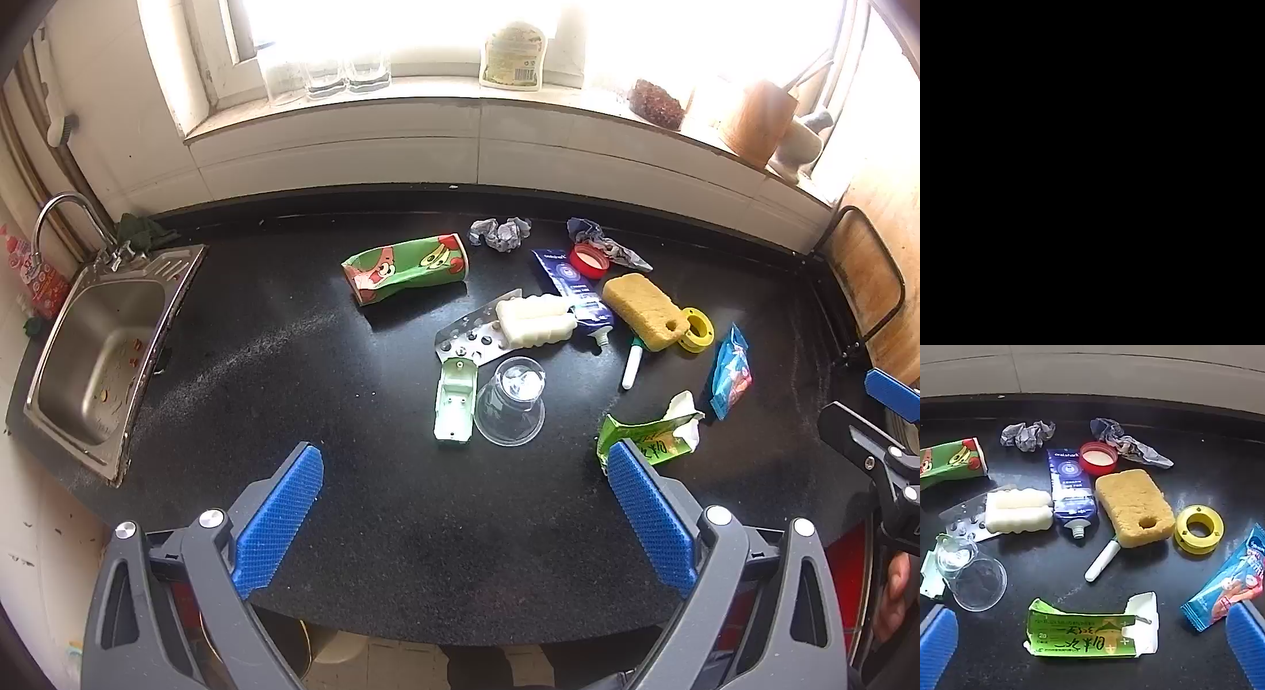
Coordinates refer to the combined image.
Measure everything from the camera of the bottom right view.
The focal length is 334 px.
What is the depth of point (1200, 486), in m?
0.40
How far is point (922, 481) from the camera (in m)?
0.41
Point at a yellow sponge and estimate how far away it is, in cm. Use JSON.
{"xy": [1133, 506], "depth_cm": 35.2}
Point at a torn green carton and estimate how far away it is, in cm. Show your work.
Pixel: (1091, 633)
Edge pixels: (1025, 630), (1159, 623)
Size in the image = sqrt((1159 - 1025)^2 + (630 - 623)^2) = 134 px
Actual size: about 12.8 cm
Distance = focal length * actual size / size in the image = 334 * 12.8 / 134 = 31.9 cm
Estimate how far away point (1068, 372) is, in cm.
44.4
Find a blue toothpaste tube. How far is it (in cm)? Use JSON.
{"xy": [1072, 492], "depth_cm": 39.1}
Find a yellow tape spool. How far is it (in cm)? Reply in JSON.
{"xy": [1198, 530], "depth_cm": 36.6}
